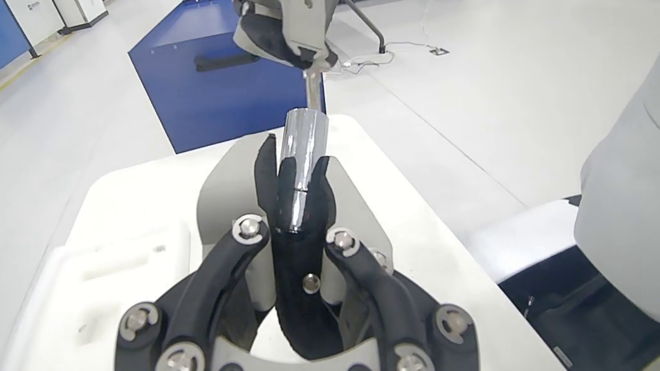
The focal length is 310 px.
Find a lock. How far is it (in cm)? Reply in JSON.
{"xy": [302, 155], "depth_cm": 12.0}
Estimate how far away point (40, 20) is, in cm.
455.4
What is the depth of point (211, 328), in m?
0.07
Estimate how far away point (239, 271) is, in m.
0.08
